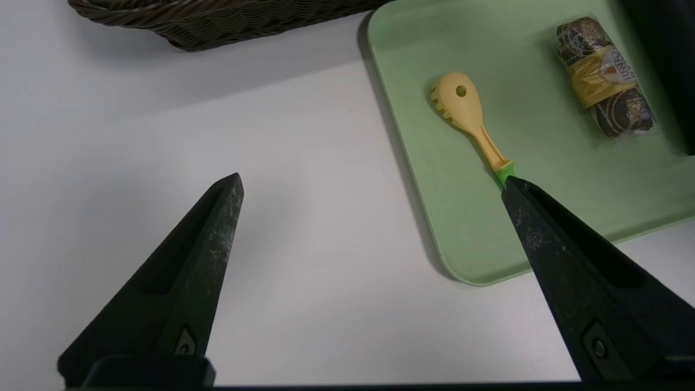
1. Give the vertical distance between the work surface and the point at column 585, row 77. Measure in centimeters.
Its height is 2.4 cm.
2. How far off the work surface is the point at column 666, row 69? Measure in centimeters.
It's 1.9 cm up.
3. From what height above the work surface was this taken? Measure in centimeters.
The camera is at 29.8 cm.
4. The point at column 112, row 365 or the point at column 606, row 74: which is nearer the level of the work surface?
The point at column 606, row 74 is lower.
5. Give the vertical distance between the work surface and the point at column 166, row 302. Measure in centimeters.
Its height is 22.2 cm.
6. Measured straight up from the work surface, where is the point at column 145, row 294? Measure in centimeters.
It's 21.9 cm up.
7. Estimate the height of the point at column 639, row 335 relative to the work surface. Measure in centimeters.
It's 23.0 cm up.
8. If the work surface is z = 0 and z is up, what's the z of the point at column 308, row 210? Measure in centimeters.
Its height is 0.0 cm.
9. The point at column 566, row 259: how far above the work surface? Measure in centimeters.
It's 21.0 cm up.
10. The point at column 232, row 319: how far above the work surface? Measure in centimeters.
Its height is 0.0 cm.
